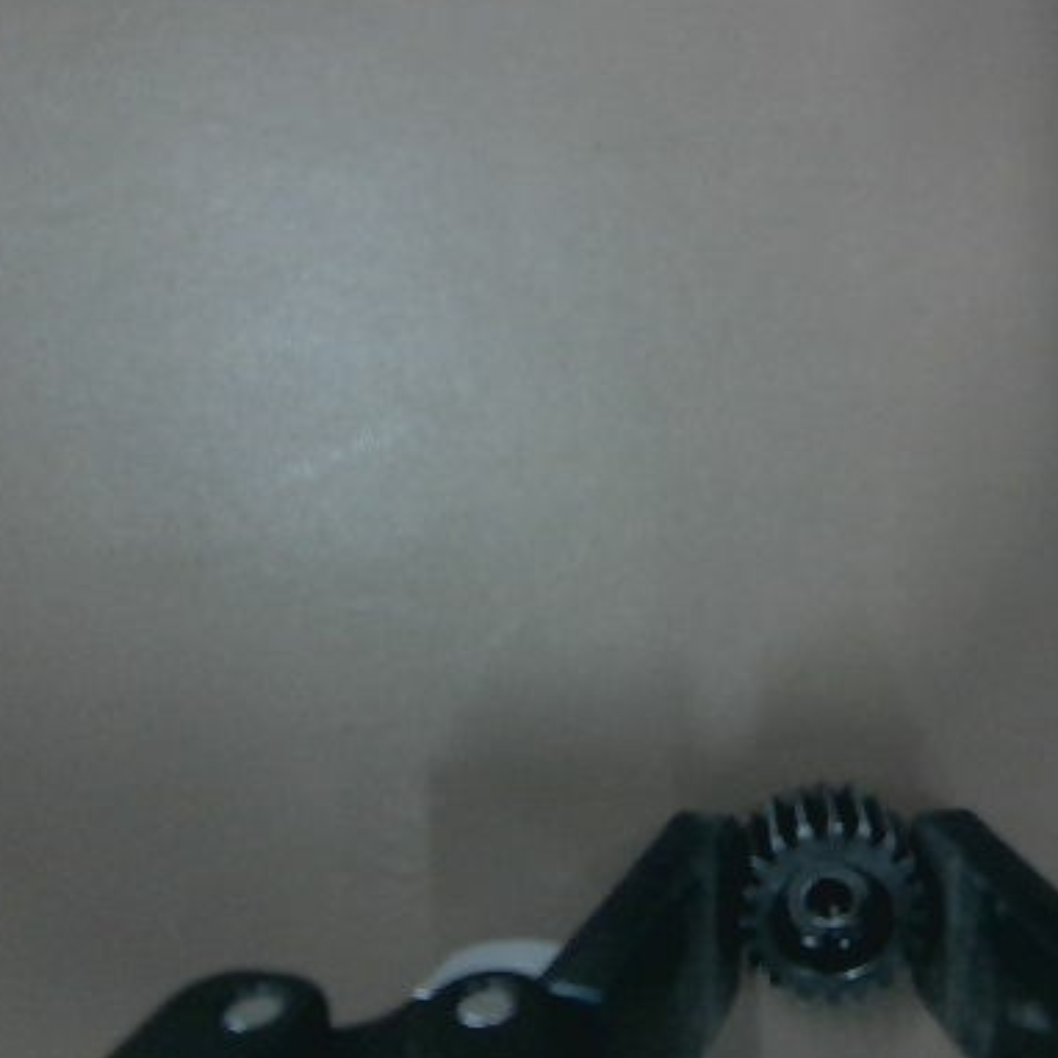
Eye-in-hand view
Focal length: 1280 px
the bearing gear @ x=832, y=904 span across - 1.9 cm
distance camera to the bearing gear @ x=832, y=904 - 13.8 cm
